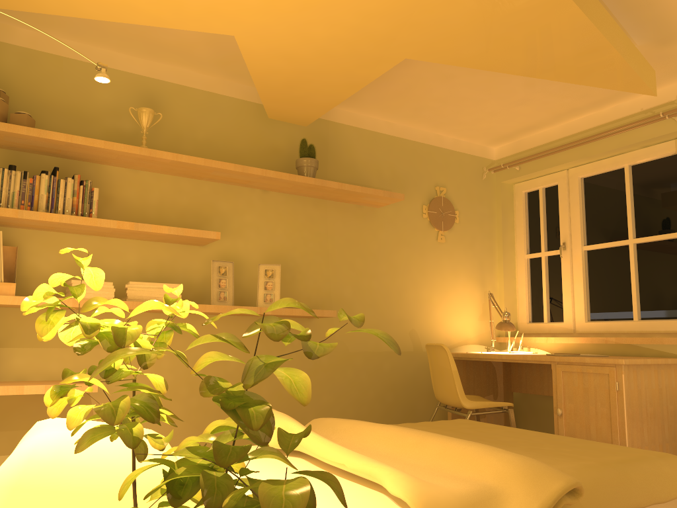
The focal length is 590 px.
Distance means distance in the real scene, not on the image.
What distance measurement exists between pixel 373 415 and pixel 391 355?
1.41ft

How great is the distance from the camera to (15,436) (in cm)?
286

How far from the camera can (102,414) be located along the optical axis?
772mm

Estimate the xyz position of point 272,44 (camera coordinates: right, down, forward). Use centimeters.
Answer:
(-31, -97, 273)

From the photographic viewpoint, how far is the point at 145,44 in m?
3.25

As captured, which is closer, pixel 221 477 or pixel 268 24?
pixel 221 477

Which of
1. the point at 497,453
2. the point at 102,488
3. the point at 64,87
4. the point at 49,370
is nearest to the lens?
the point at 102,488

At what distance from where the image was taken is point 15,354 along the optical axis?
2.90 meters

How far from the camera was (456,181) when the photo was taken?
15.2 ft

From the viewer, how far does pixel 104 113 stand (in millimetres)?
3264

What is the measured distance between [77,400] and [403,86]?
3092 mm

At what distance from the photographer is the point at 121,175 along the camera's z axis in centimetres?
327

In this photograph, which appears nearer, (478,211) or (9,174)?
(9,174)

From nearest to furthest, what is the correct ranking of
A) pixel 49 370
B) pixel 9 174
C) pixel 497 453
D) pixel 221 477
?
pixel 221 477 < pixel 497 453 < pixel 9 174 < pixel 49 370

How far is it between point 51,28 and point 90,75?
290 millimetres

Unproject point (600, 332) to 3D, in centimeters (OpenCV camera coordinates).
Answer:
(182, 54, 407)

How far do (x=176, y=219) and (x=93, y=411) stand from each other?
113 cm

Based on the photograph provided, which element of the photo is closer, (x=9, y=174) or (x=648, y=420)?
(x=9, y=174)

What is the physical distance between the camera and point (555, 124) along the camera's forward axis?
4.35m

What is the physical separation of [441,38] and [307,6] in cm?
64

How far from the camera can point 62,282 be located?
928 mm

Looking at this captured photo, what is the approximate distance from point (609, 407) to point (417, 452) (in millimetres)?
1715

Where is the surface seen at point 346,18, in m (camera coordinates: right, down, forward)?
(0.03, -1.00, 2.50)
